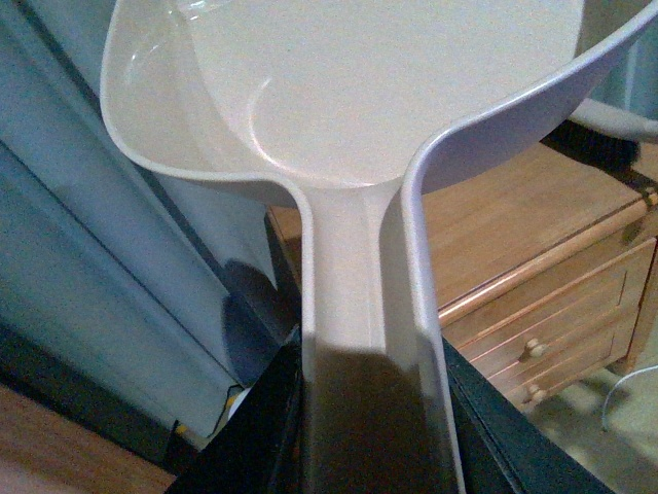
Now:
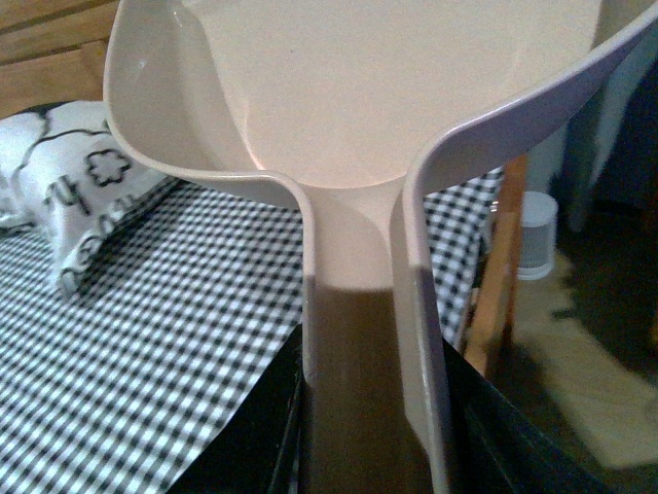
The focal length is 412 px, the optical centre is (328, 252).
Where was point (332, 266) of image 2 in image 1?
moved
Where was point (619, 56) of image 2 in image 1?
on the gripper
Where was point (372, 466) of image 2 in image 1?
moved
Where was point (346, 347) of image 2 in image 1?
moved
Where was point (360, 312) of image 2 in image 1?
moved
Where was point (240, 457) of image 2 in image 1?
on the gripper
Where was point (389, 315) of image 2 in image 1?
moved
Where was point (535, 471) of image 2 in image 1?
on the gripper
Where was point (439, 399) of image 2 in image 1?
on the gripper
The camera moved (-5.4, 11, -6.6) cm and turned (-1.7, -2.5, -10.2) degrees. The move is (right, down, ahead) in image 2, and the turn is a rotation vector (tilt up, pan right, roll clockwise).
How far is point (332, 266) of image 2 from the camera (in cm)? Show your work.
Same point in image 1: it moved, so can't triangulate
Depth ≈ 10.2 cm
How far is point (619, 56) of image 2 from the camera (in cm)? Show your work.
Same point in image 1: it moves with the camera, so can't triangulate
Depth ≈ 8.6 cm
